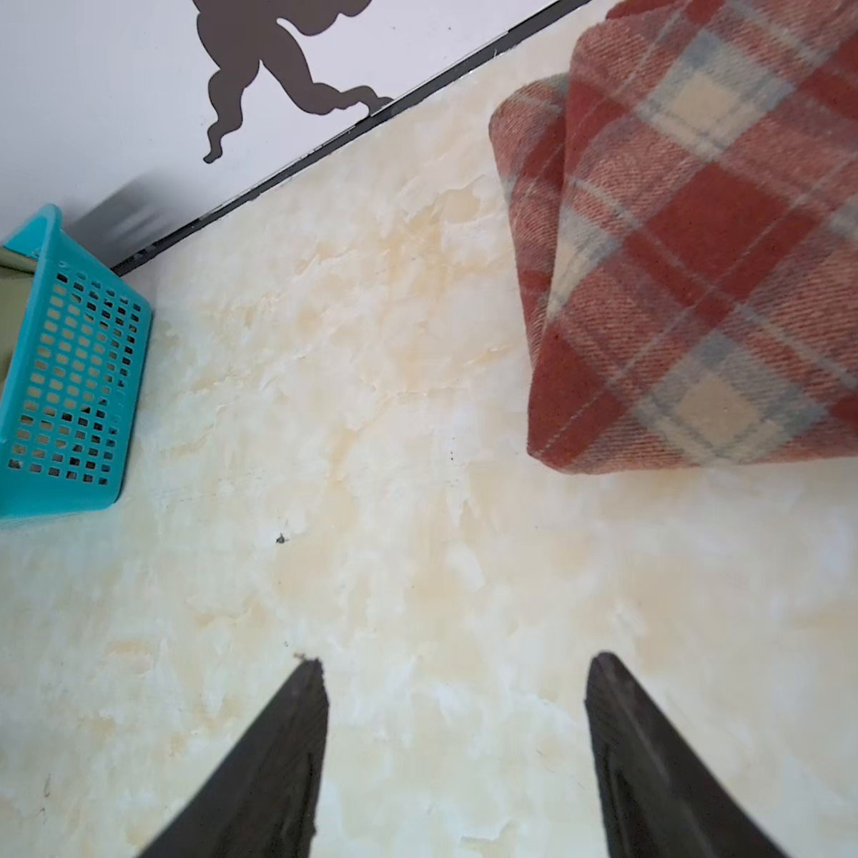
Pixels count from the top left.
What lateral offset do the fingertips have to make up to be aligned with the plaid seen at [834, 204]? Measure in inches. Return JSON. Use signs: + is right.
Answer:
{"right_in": 5.5}
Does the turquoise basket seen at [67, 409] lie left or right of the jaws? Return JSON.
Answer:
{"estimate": "left"}
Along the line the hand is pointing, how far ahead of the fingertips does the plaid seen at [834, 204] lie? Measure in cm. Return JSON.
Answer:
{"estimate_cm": 12.4}
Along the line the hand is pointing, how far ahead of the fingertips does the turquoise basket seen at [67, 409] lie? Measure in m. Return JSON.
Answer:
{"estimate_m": 0.293}
